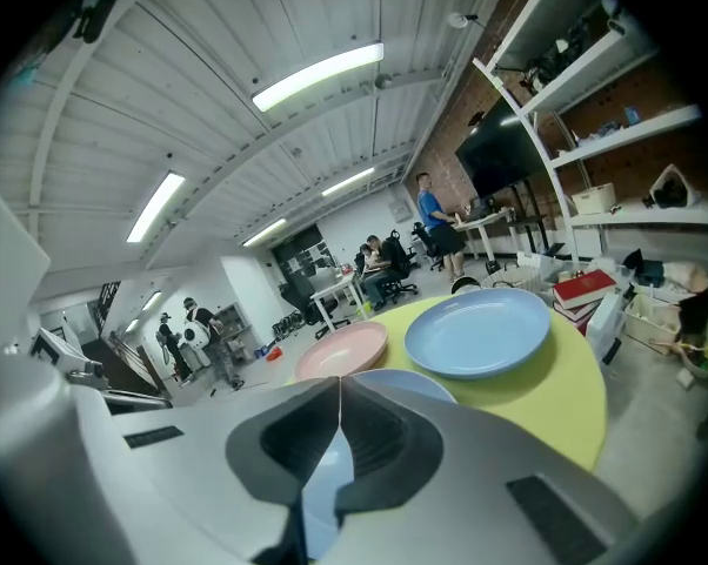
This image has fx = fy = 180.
<question>is point 235,168 further away than 13 ft from cam</question>
<answer>no</answer>
<question>Say the depth of point 338,233. Report lengths in feet.</question>
<answer>Point 338,233 sits 16.0 ft from the camera.</answer>
<question>i need the depth for point 501,237
Report lengths in feet.</question>
<answer>Relative to the camera, point 501,237 sits at a depth of 7.4 ft.</answer>
<question>From the camera's point of view, how much farther is point 352,199 than point 333,177? Report lengths in feet.</question>
<answer>Relative to point 333,177, point 352,199 is further back by 3.6 ft.</answer>
